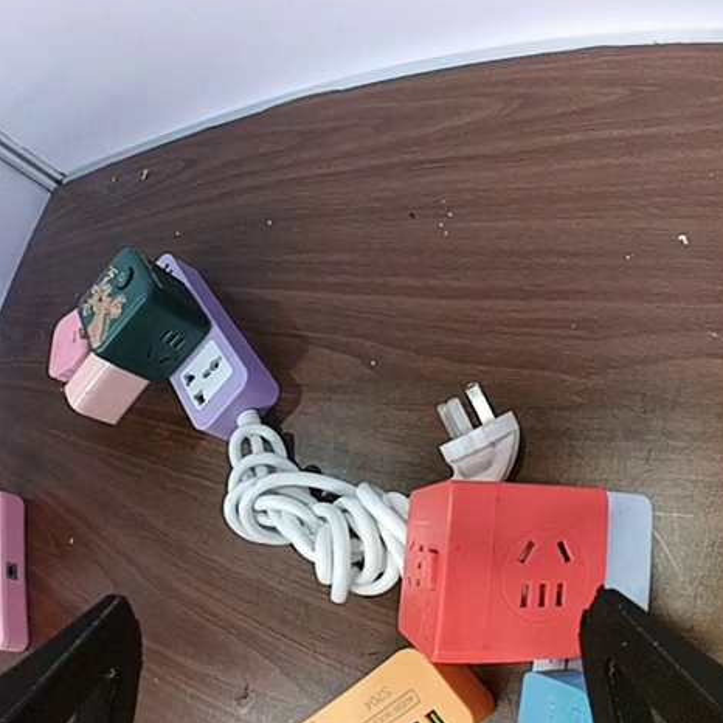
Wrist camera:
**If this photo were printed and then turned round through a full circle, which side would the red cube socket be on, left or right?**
right

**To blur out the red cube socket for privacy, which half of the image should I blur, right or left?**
right

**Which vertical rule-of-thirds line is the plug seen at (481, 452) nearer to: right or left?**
right

